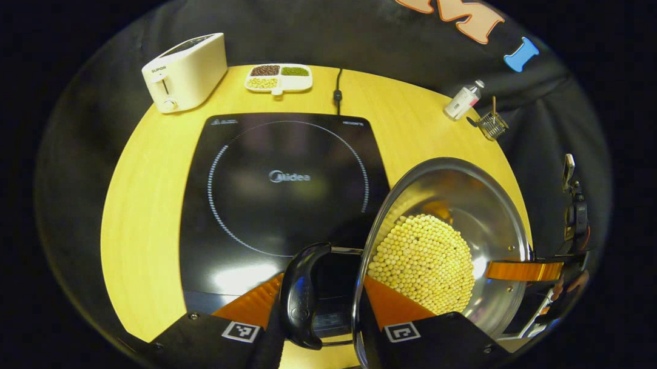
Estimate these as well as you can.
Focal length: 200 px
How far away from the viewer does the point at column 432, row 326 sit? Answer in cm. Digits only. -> 5.2
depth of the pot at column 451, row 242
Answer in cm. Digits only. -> 19.4
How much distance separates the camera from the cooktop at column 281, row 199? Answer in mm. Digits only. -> 218
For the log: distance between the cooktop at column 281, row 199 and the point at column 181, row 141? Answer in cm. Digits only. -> 23.9
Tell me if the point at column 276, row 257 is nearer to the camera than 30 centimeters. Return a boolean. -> True
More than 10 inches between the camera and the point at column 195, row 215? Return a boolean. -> False
